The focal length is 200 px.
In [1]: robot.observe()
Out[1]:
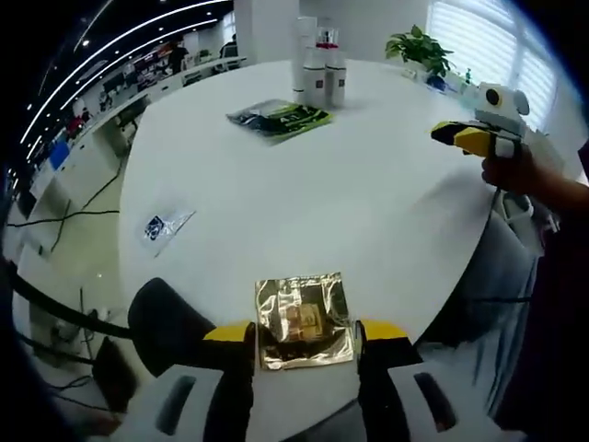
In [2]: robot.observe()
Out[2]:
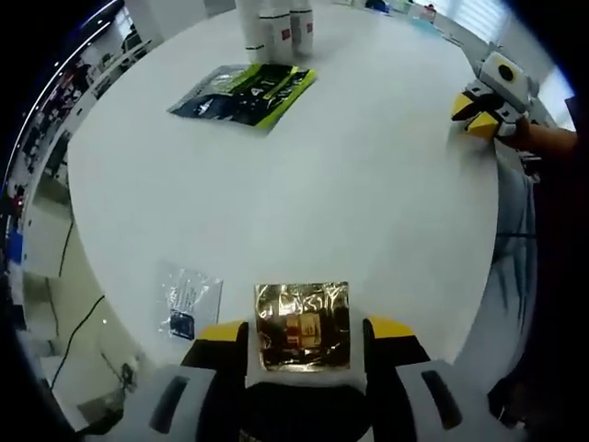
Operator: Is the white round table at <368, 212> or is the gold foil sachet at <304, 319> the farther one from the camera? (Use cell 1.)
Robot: white round table
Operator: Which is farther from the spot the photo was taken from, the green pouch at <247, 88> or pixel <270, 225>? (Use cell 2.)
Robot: green pouch at <247, 88>
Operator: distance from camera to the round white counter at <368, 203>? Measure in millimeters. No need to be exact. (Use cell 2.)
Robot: 135
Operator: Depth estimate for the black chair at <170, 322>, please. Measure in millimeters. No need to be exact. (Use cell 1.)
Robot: 94
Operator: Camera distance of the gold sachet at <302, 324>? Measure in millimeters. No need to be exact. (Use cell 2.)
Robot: 116
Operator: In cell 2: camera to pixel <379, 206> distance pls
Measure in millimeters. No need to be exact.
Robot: 134
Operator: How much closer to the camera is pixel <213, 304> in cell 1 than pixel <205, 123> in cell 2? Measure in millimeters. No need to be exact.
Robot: 36
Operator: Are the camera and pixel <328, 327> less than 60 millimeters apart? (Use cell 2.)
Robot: No
